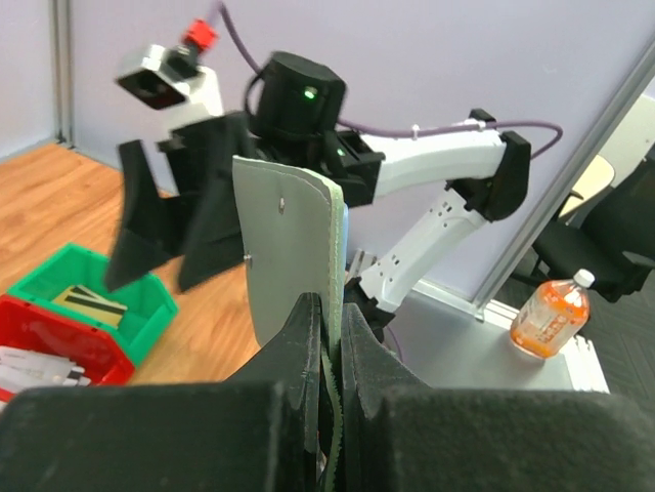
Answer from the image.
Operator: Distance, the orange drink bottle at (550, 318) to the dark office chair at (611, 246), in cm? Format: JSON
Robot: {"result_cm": 190.3}
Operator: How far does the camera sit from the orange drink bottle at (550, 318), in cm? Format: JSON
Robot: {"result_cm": 85.4}
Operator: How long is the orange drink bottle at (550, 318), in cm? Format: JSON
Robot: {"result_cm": 20.9}
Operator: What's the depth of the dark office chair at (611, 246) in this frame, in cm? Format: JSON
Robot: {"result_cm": 240.4}
